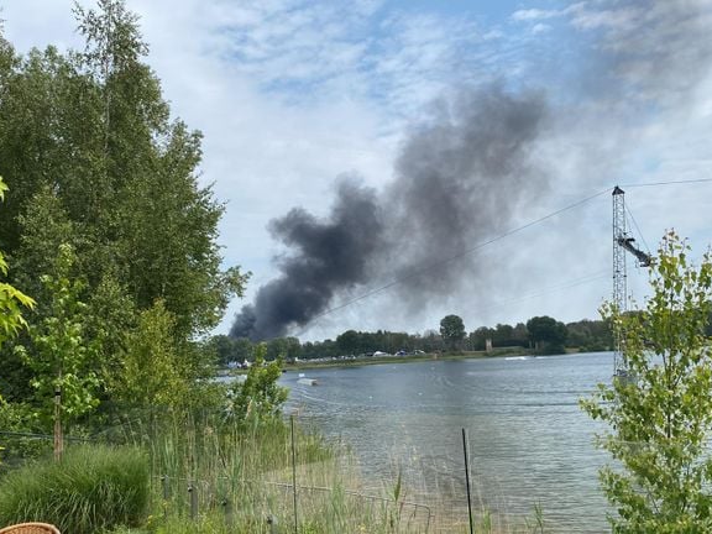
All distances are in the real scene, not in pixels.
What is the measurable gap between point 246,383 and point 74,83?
404 inches

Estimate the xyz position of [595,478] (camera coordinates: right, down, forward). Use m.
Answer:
(2.89, 2.56, 9.09)

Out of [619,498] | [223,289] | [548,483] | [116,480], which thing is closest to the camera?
[619,498]

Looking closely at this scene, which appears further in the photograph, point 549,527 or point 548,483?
point 548,483

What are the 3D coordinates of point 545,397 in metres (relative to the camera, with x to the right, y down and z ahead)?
(14.00, 9.62, 55.62)

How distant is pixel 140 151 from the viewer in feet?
70.6

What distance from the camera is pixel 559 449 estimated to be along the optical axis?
21059mm

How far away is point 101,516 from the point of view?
9.07m

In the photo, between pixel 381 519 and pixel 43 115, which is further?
pixel 43 115

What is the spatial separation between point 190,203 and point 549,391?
47.0 m

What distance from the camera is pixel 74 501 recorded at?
8.92 m

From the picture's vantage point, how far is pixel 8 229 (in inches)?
845

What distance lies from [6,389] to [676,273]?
17133 millimetres

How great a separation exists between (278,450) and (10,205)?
15.0 meters

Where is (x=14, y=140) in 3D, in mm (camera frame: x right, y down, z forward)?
(-9355, -3472, 21227)

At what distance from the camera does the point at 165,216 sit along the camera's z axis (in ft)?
65.7

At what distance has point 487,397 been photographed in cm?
6094

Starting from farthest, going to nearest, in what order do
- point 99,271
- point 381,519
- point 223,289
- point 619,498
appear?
point 223,289 → point 99,271 → point 381,519 → point 619,498

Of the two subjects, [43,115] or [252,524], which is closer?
[252,524]

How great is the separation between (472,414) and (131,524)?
36353 millimetres

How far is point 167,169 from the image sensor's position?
71.5ft

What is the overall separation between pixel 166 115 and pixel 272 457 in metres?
16.5

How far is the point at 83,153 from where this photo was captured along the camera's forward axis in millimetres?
20946
